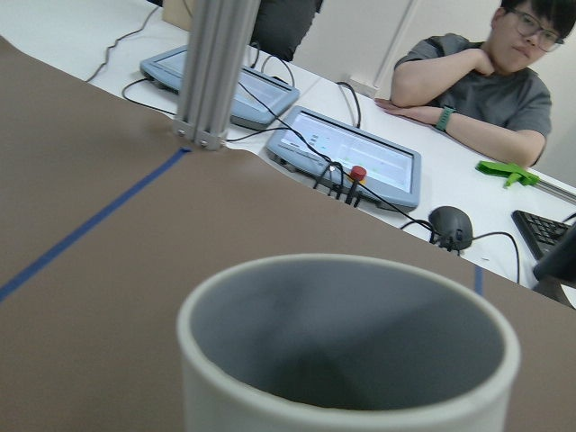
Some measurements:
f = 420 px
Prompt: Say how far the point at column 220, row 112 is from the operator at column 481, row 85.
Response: The distance is about 94.7 cm.

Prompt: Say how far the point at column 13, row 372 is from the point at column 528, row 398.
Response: The distance is about 43.4 cm.

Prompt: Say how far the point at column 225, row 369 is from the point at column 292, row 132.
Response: The distance is about 70.8 cm.

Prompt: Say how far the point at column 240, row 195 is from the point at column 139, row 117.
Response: The distance is about 19.0 cm.

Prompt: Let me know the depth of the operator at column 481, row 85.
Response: I'd say 117.8 cm.

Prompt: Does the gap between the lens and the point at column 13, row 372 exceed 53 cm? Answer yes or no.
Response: No

